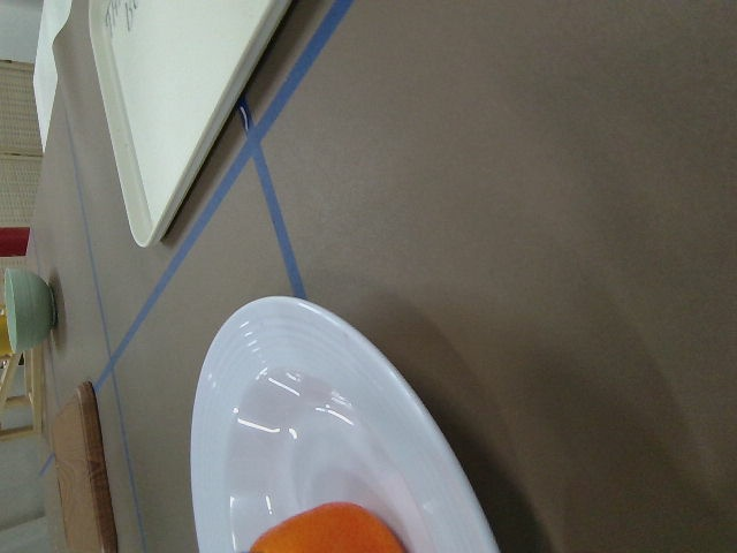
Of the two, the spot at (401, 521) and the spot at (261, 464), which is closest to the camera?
The spot at (401, 521).
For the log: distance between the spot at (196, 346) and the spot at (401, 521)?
22.5 cm.
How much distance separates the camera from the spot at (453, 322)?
18.6 cm.
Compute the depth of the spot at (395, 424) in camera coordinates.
16.1 cm.
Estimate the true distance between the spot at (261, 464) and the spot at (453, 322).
14.5 cm.
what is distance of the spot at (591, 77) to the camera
14.1 cm.
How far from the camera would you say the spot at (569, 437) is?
15.4 cm.
